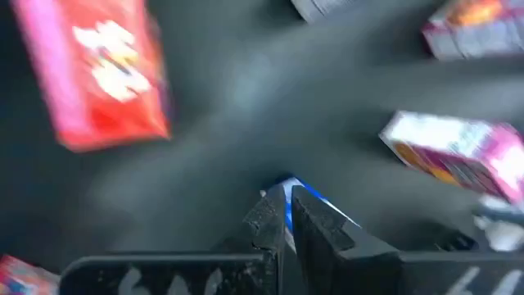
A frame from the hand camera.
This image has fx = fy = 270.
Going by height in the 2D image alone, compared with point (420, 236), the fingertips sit higher.
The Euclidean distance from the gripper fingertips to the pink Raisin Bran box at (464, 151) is 21.0 cm.
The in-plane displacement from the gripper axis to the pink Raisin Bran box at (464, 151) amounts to 16.8 cm to the right and 2.6 cm down.
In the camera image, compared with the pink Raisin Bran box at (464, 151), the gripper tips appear lower.
